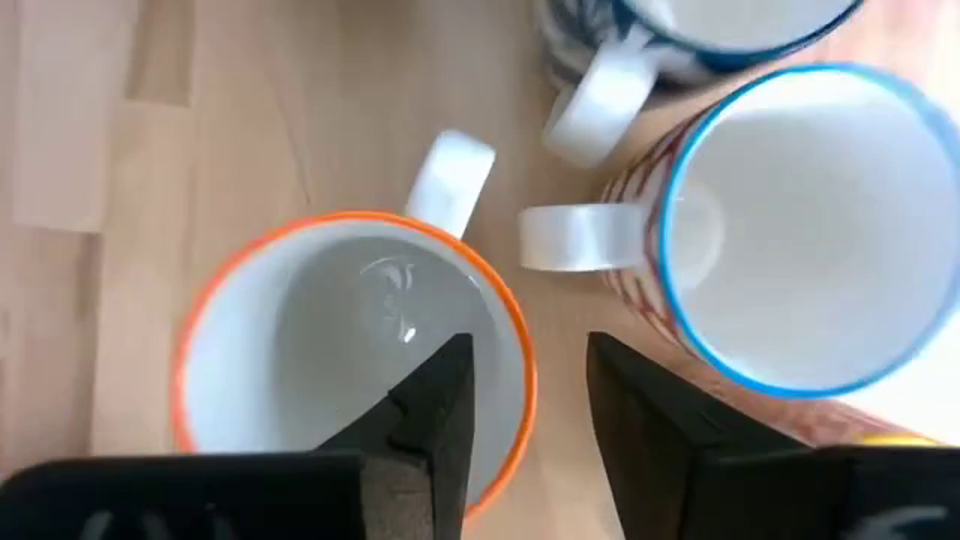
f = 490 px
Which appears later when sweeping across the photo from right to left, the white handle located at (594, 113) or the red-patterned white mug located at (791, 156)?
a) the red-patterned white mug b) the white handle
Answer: b)
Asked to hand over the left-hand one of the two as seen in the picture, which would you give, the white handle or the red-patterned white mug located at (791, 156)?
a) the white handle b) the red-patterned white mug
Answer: a)
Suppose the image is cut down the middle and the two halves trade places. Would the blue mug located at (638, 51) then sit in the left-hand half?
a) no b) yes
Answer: b)
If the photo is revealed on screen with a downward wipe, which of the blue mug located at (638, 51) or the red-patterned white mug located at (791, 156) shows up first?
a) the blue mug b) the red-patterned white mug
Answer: a)
